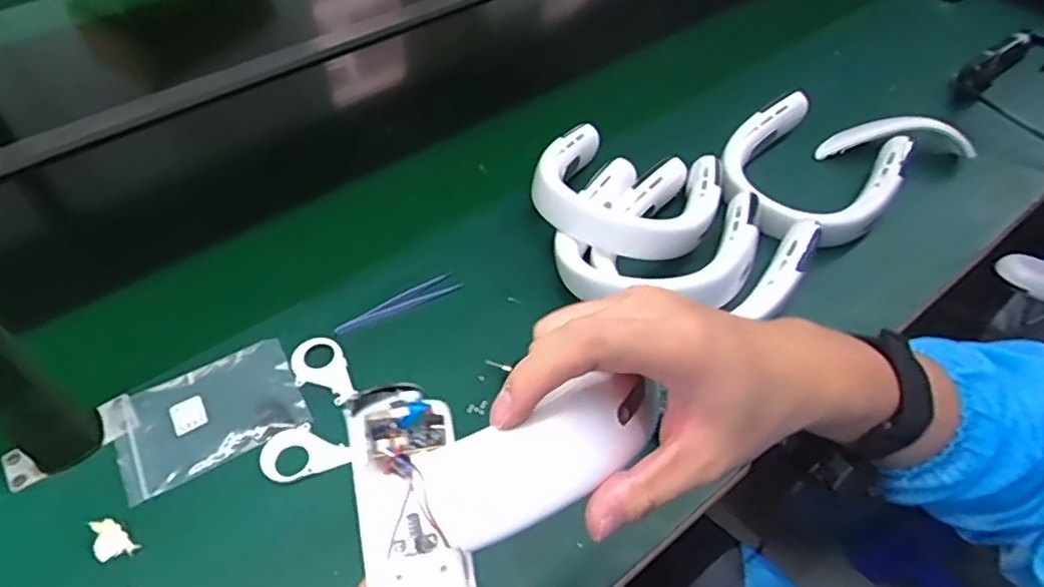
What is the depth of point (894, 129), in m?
0.770
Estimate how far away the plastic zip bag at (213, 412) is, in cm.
55.8
